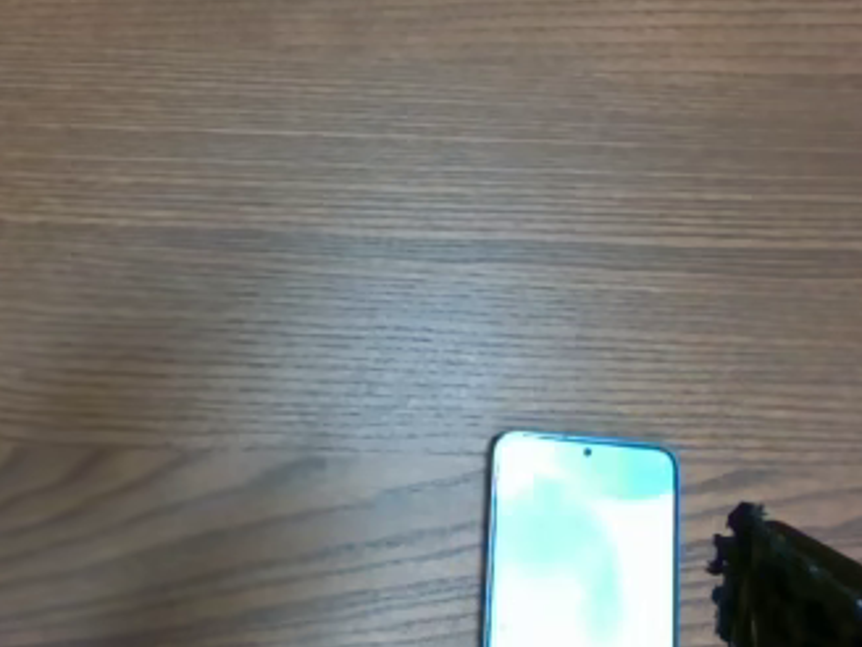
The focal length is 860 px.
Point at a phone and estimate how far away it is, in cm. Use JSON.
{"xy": [582, 511], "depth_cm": 33.6}
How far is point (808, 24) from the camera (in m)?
0.401
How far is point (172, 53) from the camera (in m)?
0.375
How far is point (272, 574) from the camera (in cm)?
33.1
